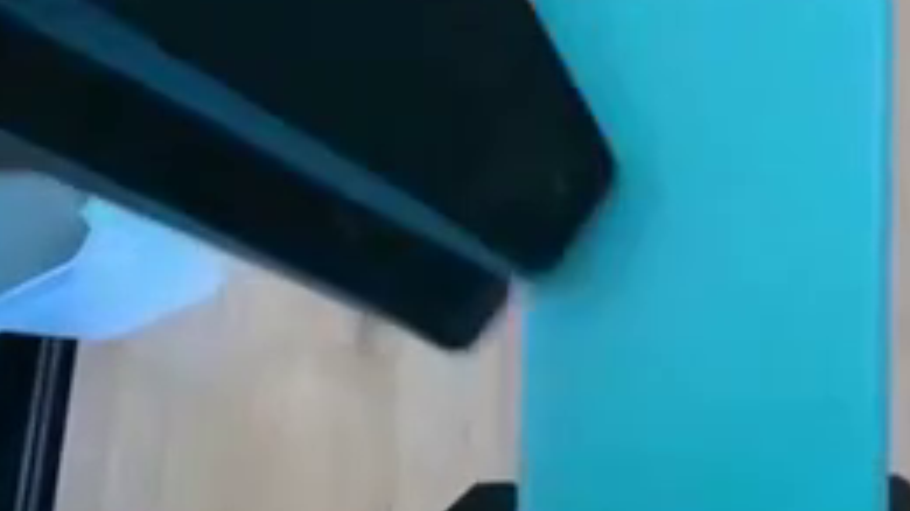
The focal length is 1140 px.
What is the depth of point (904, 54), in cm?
31.0
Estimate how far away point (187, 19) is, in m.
0.079
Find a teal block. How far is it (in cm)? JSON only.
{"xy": [705, 327], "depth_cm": 9.5}
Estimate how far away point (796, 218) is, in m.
0.094
